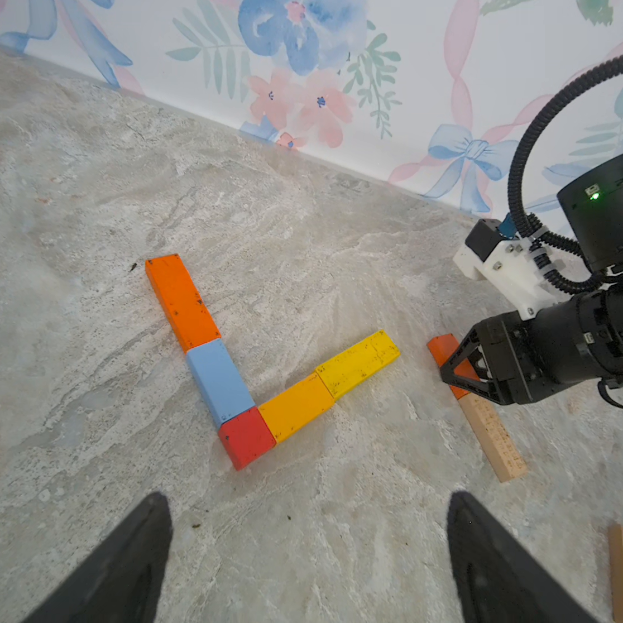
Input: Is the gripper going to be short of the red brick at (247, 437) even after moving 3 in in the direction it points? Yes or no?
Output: yes
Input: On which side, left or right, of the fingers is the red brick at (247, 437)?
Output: left
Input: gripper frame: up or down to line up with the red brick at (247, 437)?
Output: down
